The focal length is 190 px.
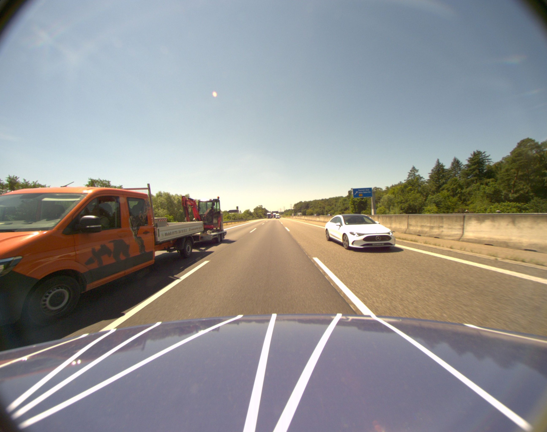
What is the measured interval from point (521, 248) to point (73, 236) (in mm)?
12113

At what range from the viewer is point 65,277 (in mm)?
3085

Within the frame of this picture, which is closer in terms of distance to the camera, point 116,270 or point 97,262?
point 97,262

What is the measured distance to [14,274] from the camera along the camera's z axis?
2645mm

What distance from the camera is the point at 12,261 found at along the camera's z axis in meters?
2.65

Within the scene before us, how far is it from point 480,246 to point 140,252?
11844 mm

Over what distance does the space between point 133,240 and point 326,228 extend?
30.4ft

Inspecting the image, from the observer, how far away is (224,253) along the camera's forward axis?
887 centimetres

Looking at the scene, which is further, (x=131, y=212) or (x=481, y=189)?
(x=481, y=189)

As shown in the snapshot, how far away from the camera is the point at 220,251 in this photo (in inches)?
363

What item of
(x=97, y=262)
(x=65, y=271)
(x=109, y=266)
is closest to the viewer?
(x=65, y=271)

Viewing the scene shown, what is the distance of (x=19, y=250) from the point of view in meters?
2.80

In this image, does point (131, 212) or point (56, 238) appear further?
point (131, 212)

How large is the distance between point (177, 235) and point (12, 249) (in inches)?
150

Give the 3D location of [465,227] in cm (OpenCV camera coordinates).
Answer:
(836, 42, 840)

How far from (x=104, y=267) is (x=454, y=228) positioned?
12776mm

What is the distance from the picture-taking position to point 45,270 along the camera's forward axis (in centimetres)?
286

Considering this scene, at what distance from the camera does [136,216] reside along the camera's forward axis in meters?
4.91

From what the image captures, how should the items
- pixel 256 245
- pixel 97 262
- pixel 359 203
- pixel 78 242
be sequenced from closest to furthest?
1. pixel 78 242
2. pixel 97 262
3. pixel 256 245
4. pixel 359 203

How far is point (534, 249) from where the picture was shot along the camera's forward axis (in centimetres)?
606

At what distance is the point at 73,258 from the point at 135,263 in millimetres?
1356

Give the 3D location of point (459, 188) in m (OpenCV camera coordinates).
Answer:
(60.96, -9.64, 63.43)

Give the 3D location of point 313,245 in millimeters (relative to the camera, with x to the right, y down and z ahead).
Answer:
(2086, 1435, 10215)
